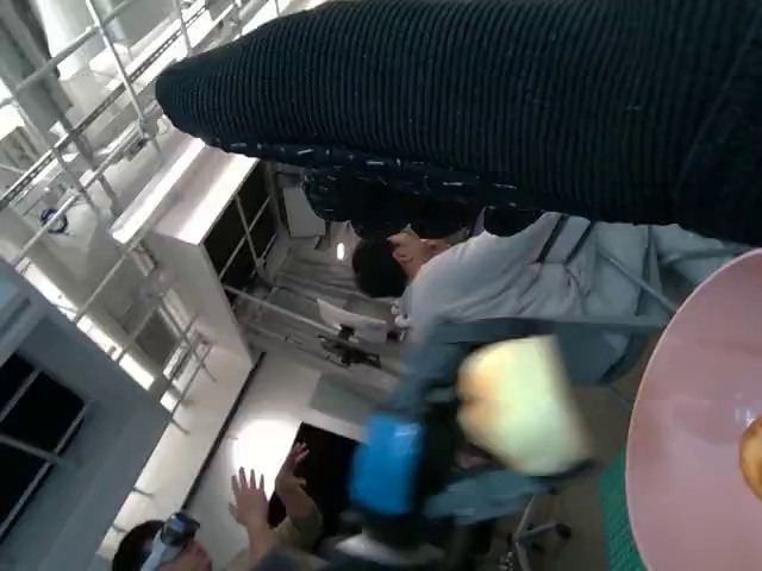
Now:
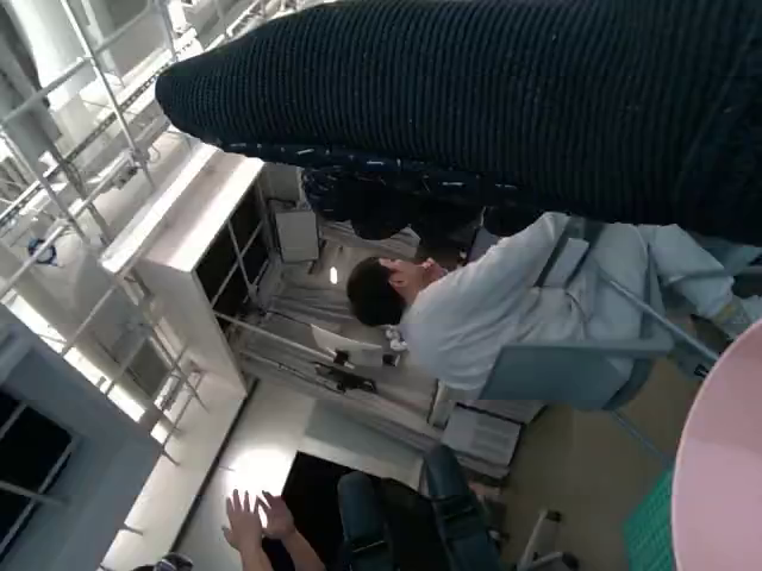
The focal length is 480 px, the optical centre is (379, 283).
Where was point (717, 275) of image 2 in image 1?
[716, 255]
